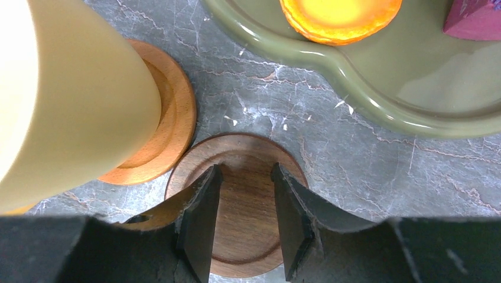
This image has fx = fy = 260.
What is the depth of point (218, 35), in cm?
15.8
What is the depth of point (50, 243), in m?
0.032
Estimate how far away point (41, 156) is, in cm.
5.9
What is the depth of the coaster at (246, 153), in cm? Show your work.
Real size ≈ 8.9 cm
Edge pixels: (206, 139), (281, 262)
Size in pixels = √((281 - 206)² + (262 - 139)²) = 144 px
Distance from the camera = focal length × real size / size in pixels = 260 × 8.9 / 144 = 16.1 cm
